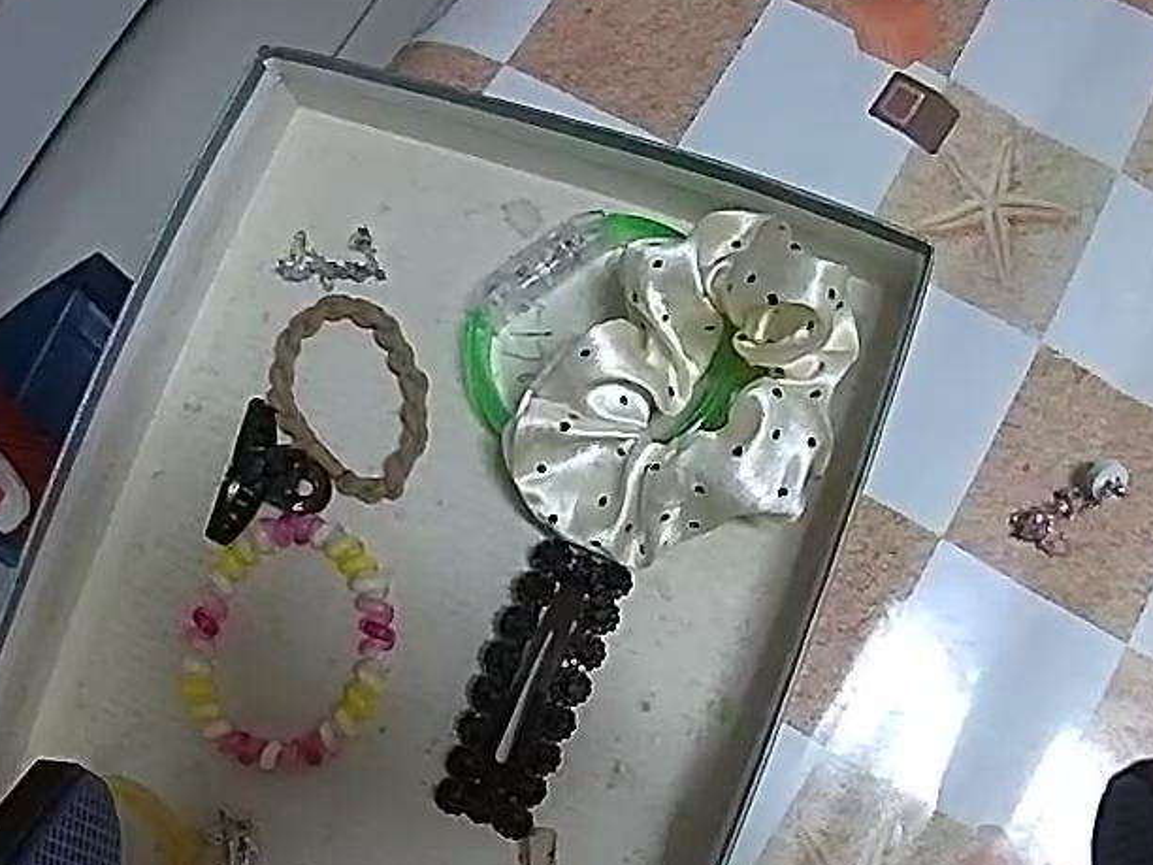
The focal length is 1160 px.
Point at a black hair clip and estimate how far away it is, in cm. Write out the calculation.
Pixel: (543, 651)
Opposite edges: (476, 821), (585, 546)
Apparent span = sqrt((585 - 476)^2 + (821 - 546)^2) = 296 px
True span: about 8.1 cm
Depth = focal length * true span / apparent span = 1160 * 8.1 / 296 = 31.7 cm
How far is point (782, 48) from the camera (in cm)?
35.3
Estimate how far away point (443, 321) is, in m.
0.337
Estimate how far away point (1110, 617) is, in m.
0.304
